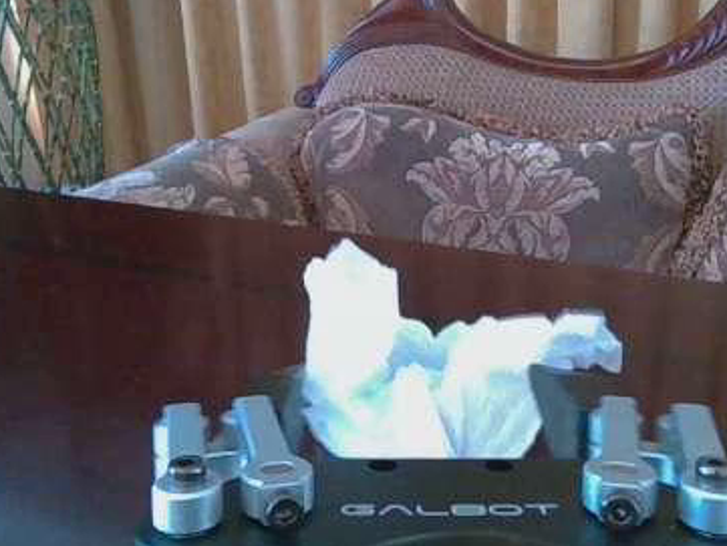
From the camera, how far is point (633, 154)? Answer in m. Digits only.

1.27

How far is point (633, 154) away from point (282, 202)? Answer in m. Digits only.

0.60

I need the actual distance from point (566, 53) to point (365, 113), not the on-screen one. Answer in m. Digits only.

0.82

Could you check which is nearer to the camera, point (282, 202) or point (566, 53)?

point (282, 202)

